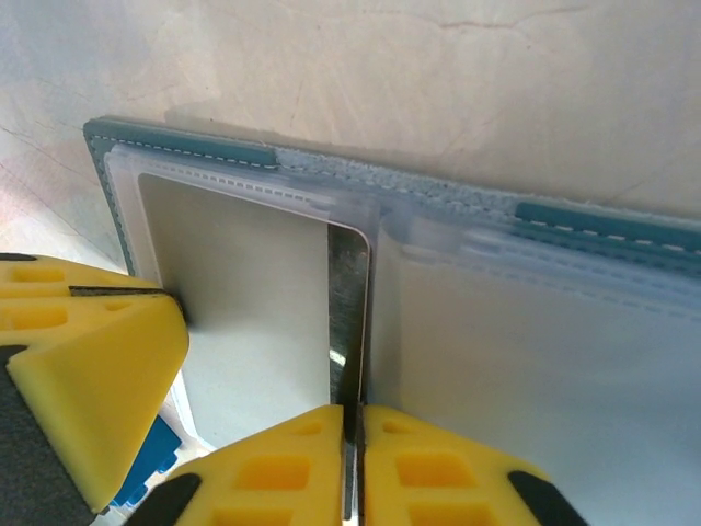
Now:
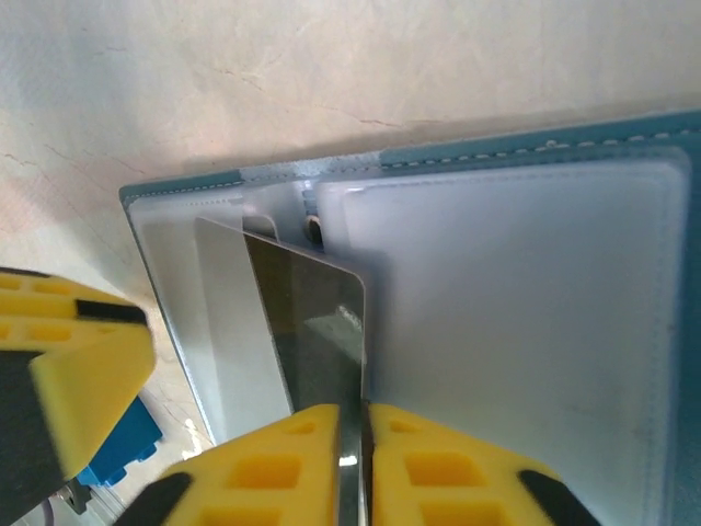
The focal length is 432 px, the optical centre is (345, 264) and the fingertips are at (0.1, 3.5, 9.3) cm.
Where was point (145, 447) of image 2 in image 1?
[165, 458]
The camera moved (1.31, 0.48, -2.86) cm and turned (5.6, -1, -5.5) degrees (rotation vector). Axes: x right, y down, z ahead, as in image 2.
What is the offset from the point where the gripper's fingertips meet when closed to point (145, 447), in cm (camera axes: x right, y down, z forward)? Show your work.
In image 1: (165, 458)
Lens distortion: small
With the camera's turn undone = (165, 458) rotated by (-5.6, 1, 5.5) degrees = (145, 490)
Parallax in y = 490 - 447 = 43 px
Pixels from centre = 490 - 264 = 226 px
Depth = (focal length × move down - pixels from centre × move ahead) / parallax = (432 × 0.48 - 226 × (-2.86)) / 43 = (207.36 - (-646.36)) / 43 = 853.72 / 43 = 19.9 cm
Right of the camera ≈ -9.3 cm
Down from the camera ≈ 8.5 cm
From the fingertips = (right, down, depth) - fingertips = (-9.3, 8.5, 19.9) - (0.1, 3.5, 9.3) = (-9.4, 5.0, 10.6) cm
Between the fingers? no
